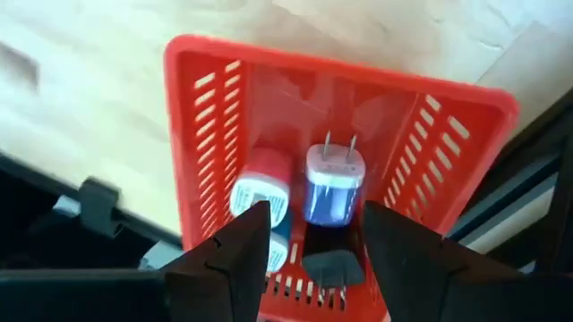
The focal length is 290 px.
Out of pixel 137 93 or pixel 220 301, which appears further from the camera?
pixel 137 93

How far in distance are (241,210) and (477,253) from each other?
11.1cm

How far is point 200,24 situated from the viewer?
14.1cm

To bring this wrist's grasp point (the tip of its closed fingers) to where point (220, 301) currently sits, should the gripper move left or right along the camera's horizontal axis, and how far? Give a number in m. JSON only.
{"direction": "left", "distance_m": 0.023}

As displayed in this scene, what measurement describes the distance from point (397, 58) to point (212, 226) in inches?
5.03

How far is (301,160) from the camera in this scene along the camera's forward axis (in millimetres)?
171

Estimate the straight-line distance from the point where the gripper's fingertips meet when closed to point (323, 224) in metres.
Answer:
0.054

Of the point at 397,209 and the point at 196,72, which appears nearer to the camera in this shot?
the point at 196,72

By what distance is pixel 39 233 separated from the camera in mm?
248

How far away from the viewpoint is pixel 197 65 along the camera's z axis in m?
0.104

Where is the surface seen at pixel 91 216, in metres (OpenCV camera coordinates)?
(-0.156, 0.043, 0.229)

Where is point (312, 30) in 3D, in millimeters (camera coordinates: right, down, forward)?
(12, -61, 134)

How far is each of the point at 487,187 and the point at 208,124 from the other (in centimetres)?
14.2

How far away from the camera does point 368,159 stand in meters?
0.164

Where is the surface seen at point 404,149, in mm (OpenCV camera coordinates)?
(61, -7, 151)

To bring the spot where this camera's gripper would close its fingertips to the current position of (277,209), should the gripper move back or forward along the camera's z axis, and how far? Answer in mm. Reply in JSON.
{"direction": "forward", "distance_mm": 44}

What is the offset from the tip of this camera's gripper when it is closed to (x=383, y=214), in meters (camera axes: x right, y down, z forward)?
(0.020, -0.002, -0.018)

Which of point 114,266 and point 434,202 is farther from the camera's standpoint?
point 114,266

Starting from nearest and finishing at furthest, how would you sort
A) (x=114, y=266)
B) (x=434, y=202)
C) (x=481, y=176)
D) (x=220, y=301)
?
(x=220, y=301) < (x=481, y=176) < (x=434, y=202) < (x=114, y=266)

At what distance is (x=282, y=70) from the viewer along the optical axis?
0.144m

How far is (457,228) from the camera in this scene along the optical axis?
165mm

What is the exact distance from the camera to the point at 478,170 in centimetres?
9.8

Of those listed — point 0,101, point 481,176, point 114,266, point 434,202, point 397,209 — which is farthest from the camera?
point 114,266

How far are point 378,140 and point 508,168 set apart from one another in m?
0.064

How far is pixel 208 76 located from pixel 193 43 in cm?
3.0

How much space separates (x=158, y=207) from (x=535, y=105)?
0.237 meters

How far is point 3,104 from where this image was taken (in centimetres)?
18.8
